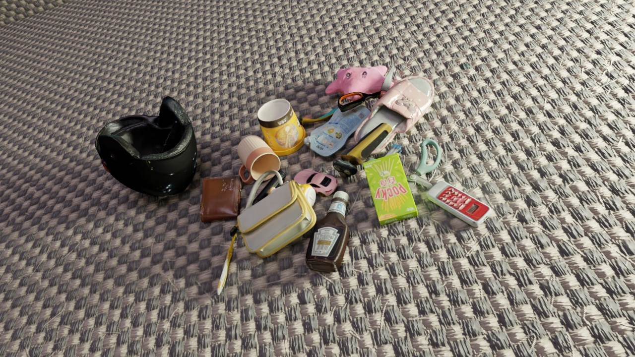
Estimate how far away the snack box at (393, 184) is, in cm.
101.6
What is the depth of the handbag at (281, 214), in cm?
102.2
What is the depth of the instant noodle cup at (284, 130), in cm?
122.9
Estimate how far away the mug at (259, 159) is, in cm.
119.4
